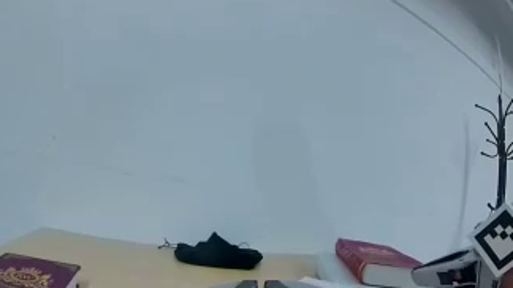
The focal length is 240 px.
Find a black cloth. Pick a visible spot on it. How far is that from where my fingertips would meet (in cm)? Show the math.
Where the fingertips would meet: pixel (272, 275), depth ≈ 11.0 cm
Black cloth: pixel (212, 252), depth ≈ 67.5 cm
Ahead = object depth − fingertip depth = 67.5 − 11.0 = 56.5 cm
Right of the fingertips ≈ -13.4 cm
Down from the fingertips ≈ 20.4 cm
Distance = √(ahead² + right² + down²) = √(56.5² + (-13.4)² + 20.4²) = 61.5 cm
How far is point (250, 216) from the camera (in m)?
0.815
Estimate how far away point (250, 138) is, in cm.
81.9
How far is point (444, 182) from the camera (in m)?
1.170
